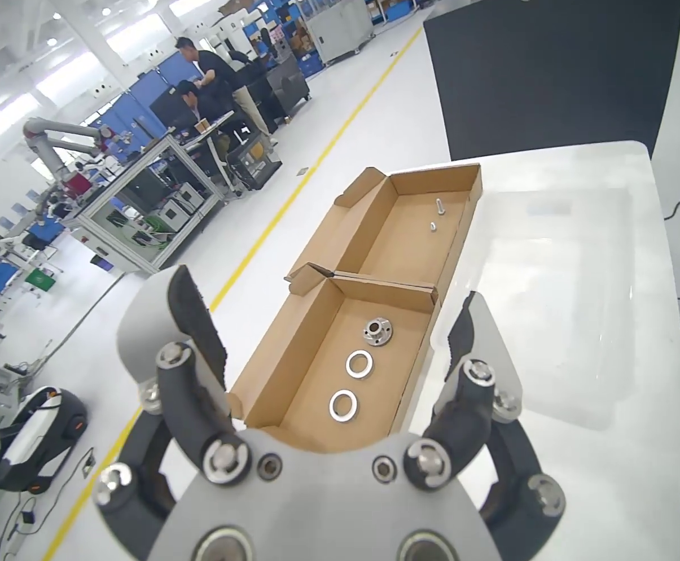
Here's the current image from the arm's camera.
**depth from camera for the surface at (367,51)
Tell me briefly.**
4.73 m or so.

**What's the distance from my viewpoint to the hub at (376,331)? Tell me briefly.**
0.49 m.

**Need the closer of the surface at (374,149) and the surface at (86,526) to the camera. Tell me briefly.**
Should be the surface at (86,526).

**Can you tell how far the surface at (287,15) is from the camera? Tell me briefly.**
It's 4.82 m away.

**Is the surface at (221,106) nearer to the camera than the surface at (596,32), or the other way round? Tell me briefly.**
The surface at (596,32), it seems.

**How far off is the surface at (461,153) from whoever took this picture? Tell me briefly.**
Its depth is about 1.28 m.

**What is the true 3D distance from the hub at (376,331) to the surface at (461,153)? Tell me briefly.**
They're about 1.17 m apart.

